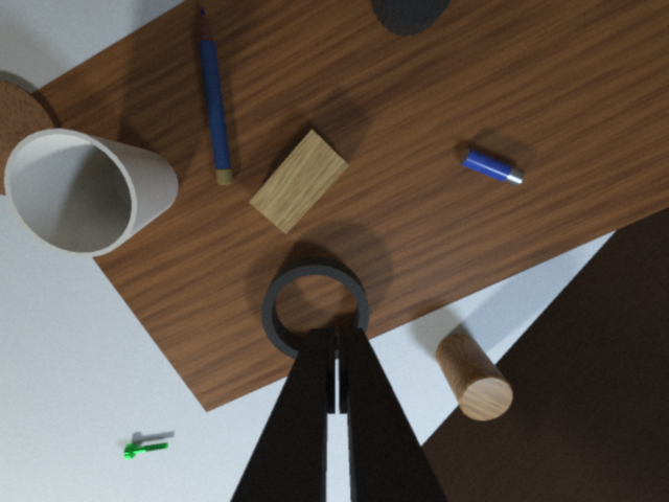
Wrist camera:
Operator: Give me the range from the camera to the block near 299,182. (Unit: mm) Answer in JSON.
Robot: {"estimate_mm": 266}
Operator: Say which is nearer to the lens: the cylinder near 473,378 or the bolt near 134,449. Answer in JSON.
Robot: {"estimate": "cylinder"}
Operator: I'd like to know how much farther point 159,236 is than the cup near 85,190 from where the camera is. (Unit: mm) Answer in JSON.
Robot: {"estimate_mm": 46}
Operator: The marker near 214,103 is how far from the camera? (Unit: mm) Answer in JSON.
Robot: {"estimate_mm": 259}
